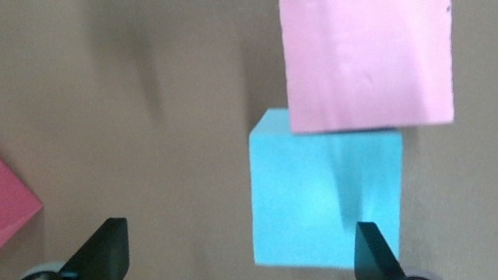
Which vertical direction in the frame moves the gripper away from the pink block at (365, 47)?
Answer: down
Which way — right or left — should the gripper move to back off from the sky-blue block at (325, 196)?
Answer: left
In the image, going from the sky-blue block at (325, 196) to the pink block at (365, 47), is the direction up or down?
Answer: up
